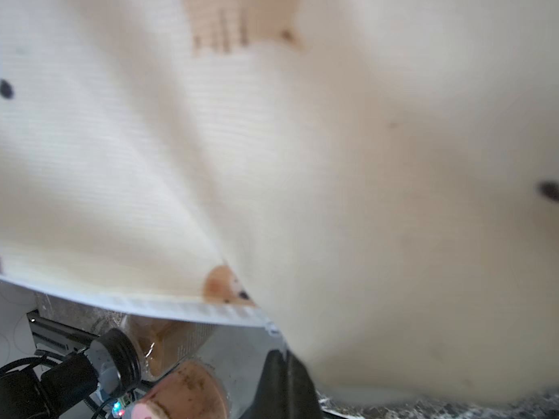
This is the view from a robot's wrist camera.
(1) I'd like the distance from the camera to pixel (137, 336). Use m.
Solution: 0.199
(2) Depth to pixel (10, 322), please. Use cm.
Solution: 60.1
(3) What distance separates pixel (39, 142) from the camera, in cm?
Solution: 9.7
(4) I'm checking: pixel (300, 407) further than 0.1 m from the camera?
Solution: no
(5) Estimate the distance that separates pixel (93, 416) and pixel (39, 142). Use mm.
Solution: 538
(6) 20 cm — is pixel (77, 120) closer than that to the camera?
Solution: yes
